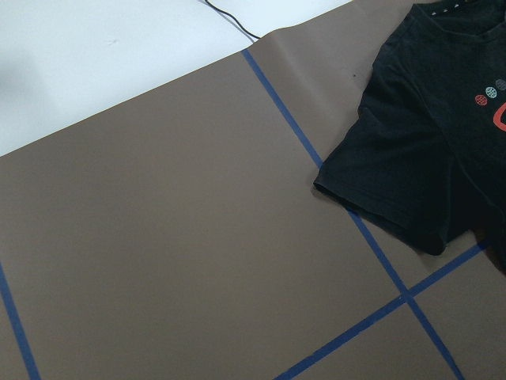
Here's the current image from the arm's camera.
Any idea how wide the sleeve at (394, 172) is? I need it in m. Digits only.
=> 0.181
